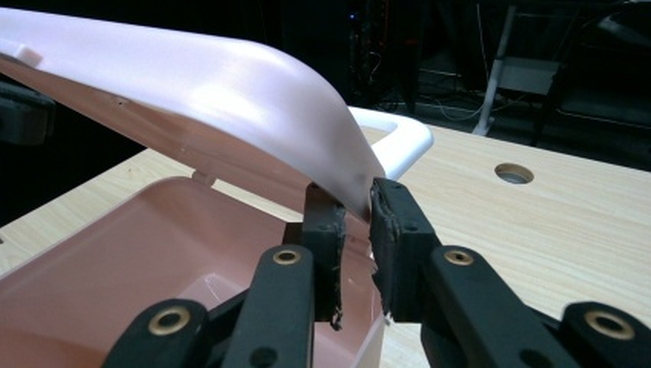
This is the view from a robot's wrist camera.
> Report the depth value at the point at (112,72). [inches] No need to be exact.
4 in
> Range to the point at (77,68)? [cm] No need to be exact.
10 cm
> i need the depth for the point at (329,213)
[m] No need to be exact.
0.09 m
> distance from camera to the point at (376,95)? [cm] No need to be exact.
203 cm
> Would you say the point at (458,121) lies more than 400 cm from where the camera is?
no
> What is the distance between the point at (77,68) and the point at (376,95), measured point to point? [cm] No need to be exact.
203 cm
